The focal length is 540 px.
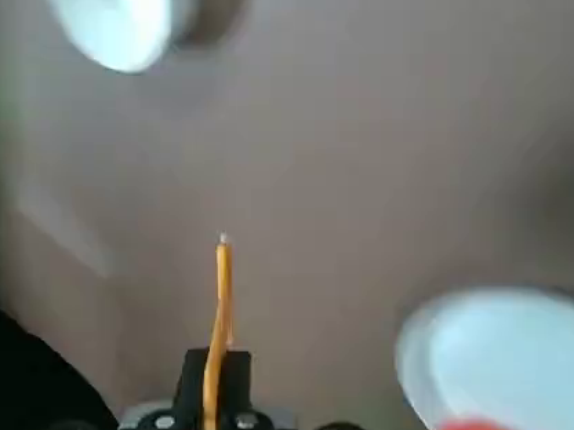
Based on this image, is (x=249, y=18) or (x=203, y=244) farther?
(x=203, y=244)

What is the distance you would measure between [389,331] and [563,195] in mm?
175

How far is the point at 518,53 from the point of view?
280 millimetres

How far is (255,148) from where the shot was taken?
40.9 centimetres

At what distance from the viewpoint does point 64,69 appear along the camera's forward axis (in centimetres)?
49.2

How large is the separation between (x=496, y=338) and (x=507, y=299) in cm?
3.6

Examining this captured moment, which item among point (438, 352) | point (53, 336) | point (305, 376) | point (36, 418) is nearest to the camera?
point (438, 352)

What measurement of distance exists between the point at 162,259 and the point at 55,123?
0.182 m

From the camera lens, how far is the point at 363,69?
33.0 centimetres

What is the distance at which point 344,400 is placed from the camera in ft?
1.638

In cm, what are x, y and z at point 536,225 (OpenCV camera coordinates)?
(14.5, 0.6, 32.2)

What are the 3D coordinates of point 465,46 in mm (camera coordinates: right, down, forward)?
(97, -92, 292)

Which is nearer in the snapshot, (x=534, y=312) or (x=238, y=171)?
(x=534, y=312)

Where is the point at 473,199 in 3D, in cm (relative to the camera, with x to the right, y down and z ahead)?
(11.4, -1.0, 33.4)

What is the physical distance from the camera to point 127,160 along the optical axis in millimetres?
503

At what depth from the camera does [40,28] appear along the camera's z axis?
1.577ft

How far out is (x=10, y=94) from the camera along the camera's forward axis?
1.845 ft

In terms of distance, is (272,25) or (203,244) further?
(203,244)

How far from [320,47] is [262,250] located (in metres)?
0.189

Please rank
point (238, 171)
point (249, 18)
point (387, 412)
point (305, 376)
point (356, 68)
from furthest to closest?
point (305, 376)
point (387, 412)
point (238, 171)
point (249, 18)
point (356, 68)

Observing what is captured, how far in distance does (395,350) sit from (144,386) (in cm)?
41.7

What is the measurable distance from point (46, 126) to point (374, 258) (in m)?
0.379

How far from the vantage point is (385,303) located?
0.415 metres
